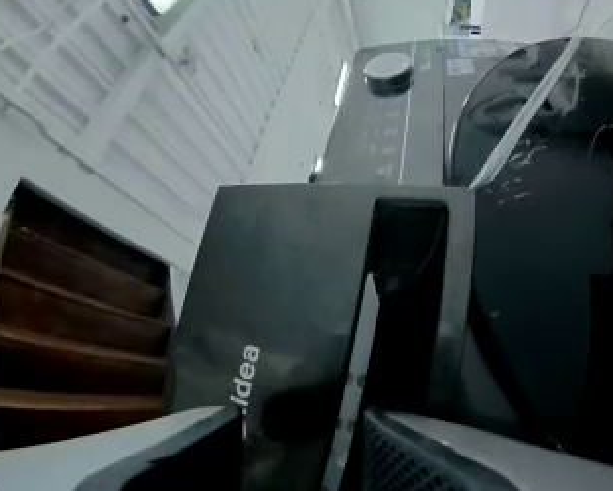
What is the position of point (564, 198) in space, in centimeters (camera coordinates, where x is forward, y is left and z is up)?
(19.6, -20.6, 3.9)

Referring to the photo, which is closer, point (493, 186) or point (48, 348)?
point (493, 186)

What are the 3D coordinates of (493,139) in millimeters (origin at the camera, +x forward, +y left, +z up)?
(260, -184, 105)

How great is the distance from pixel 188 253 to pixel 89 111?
126.5 centimetres

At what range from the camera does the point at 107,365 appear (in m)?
1.360

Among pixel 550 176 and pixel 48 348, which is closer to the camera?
pixel 550 176

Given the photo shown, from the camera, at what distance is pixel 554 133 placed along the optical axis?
0.222 m

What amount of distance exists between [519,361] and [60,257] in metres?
1.899

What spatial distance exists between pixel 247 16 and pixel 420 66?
11.728 feet

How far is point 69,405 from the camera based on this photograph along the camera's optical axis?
3.364ft

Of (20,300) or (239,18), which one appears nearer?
(20,300)

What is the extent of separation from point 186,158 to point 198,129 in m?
0.326

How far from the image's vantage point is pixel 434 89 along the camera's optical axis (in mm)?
344

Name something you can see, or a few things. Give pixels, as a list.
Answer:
- panel [308, 284]

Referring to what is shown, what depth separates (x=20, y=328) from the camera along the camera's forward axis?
103.4 cm

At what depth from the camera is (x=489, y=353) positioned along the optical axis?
0.592ft

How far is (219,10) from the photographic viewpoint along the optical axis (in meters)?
2.506

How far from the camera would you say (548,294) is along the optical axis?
176 mm
